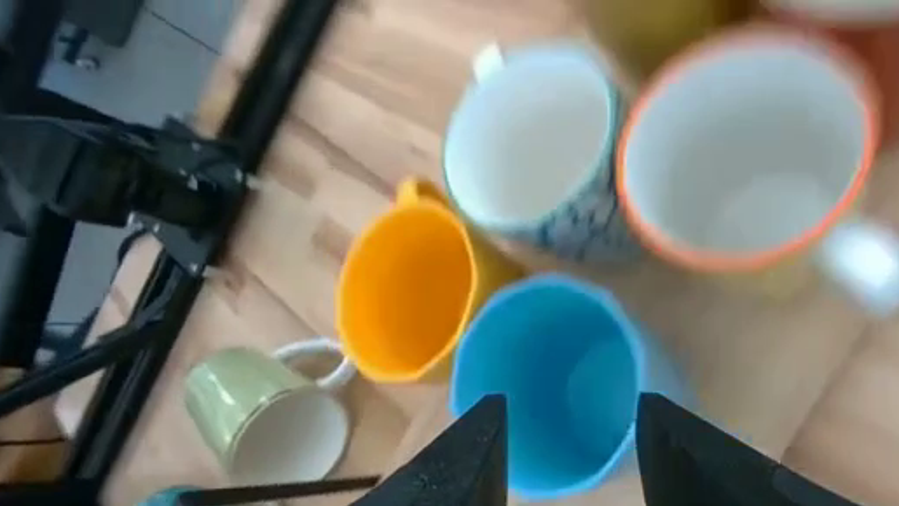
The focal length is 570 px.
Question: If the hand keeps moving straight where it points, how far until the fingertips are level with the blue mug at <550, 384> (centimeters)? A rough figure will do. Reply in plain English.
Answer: The approach depth from the fingertips to the blue mug at <550, 384> is about 16 cm.

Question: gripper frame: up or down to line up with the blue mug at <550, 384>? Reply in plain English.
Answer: To aim directly at the blue mug at <550, 384>, the end effector must shift, in its own frame, down.

